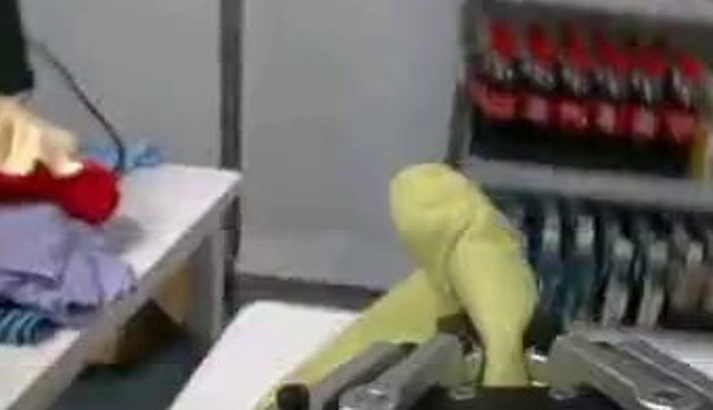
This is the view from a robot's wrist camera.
Which is nearer in depth, point [51, 30] or point [697, 90]? Return JSON.
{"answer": "point [697, 90]"}
Give an estimate of the distance between point [697, 90] and point [711, 197]. Use m. Return JSON.
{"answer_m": 0.21}
what is distance of point [383, 17] to the camera
Use m. Return JSON.
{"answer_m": 1.83}
How much distance separates the camera from point [711, 197] in m? Return JSON.
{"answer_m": 1.26}
